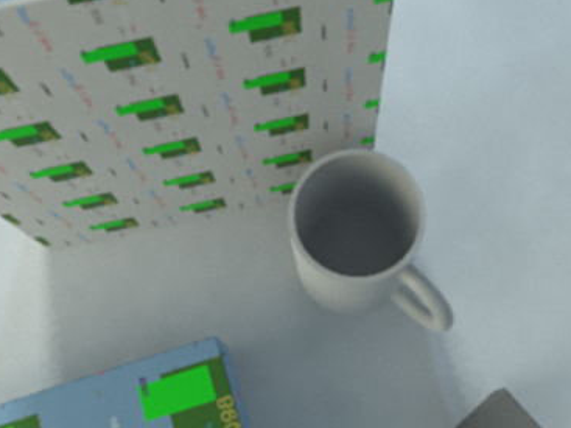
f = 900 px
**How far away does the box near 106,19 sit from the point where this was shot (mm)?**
300

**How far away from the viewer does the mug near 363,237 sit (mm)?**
551

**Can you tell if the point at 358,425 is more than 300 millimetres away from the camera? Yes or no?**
yes

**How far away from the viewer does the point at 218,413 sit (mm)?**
471

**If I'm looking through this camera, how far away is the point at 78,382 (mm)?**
479

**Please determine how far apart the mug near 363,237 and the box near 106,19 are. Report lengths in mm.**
284

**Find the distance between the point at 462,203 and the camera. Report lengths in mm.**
557

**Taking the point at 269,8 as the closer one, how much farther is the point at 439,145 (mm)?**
252

